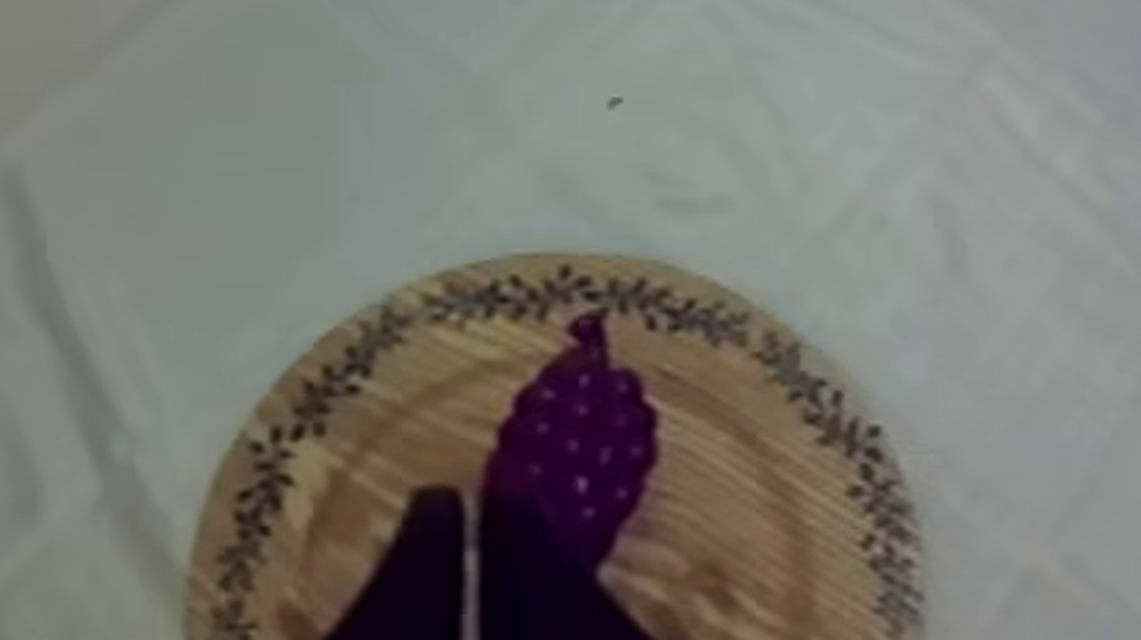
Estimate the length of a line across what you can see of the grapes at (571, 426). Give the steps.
Actual size ≈ 6.9 cm
Edges: (518, 393), (649, 475)
Apparent size = sqrt((649 - 518)^2 + (475 - 393)^2) = 155 px
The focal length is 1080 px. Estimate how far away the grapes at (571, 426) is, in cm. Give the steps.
Depth = focal length * actual size / apparent size = 1080 * 6.9 / 155 = 48.1 cm
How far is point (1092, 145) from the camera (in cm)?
51.1
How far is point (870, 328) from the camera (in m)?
0.49
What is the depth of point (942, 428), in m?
0.46
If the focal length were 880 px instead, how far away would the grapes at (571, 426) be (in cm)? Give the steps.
Depth = focal length * actual size / apparent size = 880 * 6.9 / 155 = 39.2 cm
